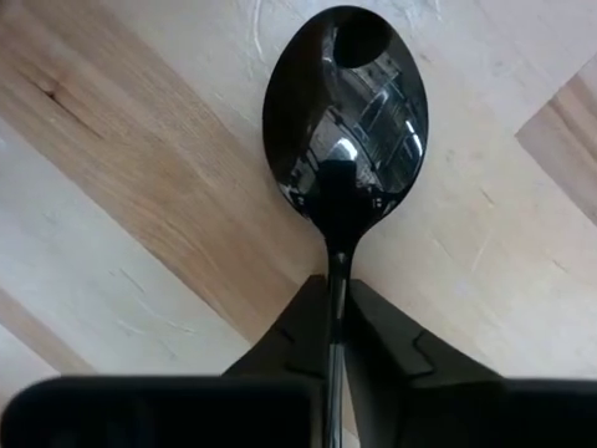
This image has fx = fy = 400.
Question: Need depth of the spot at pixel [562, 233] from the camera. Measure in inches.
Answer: 4.3 inches.

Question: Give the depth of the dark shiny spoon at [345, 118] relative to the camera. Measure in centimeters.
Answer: 9.3 centimeters.

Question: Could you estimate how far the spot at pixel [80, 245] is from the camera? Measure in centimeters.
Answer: 10.6 centimeters.

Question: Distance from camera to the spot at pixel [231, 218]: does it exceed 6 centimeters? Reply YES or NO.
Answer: YES.

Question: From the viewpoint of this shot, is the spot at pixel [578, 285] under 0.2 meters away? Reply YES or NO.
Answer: YES.

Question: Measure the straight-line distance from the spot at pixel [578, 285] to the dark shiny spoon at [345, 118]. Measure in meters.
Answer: 0.080 meters.

